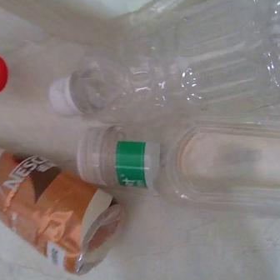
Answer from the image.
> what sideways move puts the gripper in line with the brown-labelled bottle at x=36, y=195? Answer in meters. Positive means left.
0.054
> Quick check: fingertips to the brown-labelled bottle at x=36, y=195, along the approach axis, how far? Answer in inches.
4.5
